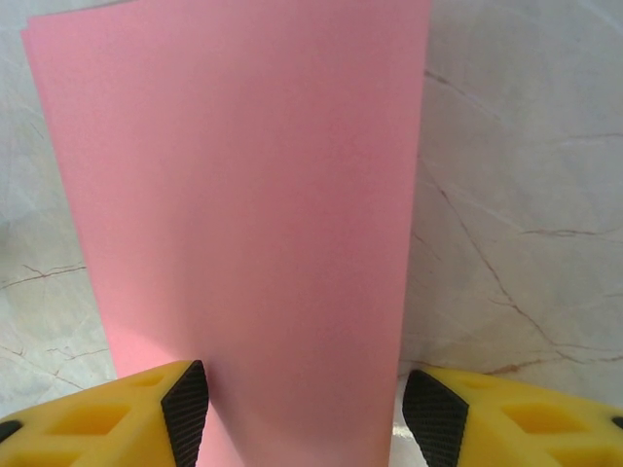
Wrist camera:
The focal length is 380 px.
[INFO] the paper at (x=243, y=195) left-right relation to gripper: Left.
